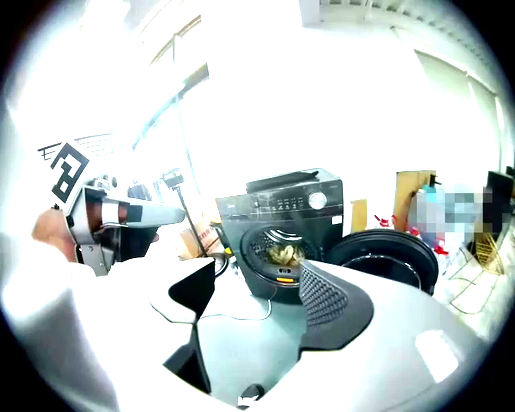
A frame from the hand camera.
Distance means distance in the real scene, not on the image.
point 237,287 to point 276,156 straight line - 1264mm
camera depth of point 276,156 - 1110mm
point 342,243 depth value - 374mm
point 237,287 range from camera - 938mm
